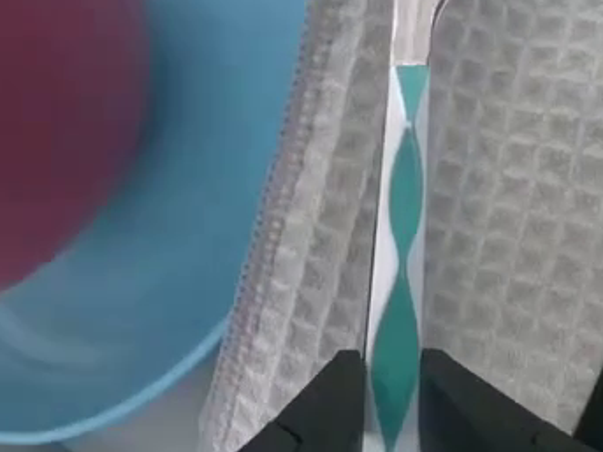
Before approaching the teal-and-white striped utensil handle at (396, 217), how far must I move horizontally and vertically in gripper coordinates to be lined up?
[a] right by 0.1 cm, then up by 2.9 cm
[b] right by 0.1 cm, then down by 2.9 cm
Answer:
a
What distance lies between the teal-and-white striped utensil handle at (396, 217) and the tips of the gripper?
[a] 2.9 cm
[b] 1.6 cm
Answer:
a
